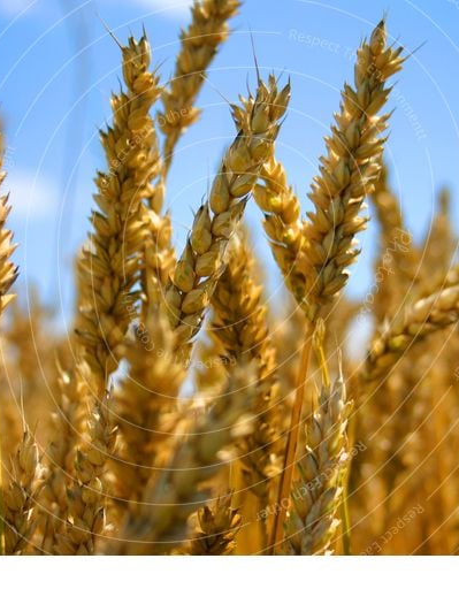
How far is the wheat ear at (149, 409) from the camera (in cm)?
33.7
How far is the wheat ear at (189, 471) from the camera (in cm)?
33.2
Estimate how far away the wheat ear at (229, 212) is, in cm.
39.4
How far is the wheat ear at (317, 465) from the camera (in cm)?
39.4
